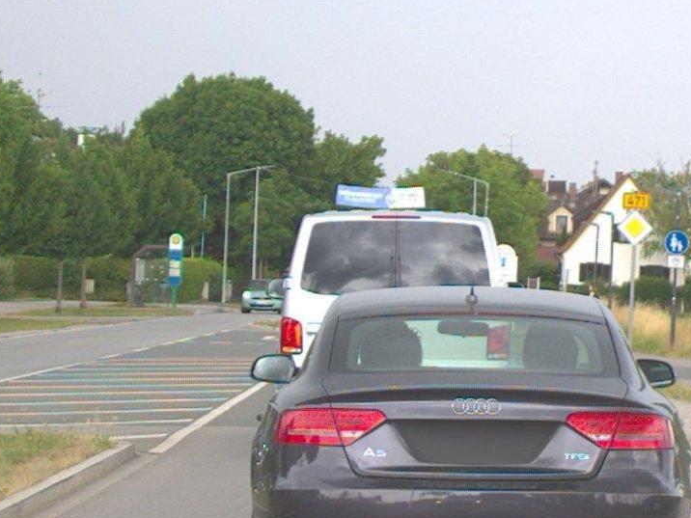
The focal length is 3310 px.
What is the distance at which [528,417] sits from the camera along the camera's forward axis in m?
12.6

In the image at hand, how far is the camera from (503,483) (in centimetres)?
1272

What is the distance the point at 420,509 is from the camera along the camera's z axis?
12.5 meters

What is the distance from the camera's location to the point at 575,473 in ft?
41.3

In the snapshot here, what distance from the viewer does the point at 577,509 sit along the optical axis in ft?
41.1

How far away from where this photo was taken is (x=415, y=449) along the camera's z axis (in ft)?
41.5

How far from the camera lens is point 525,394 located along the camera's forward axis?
12.6 meters
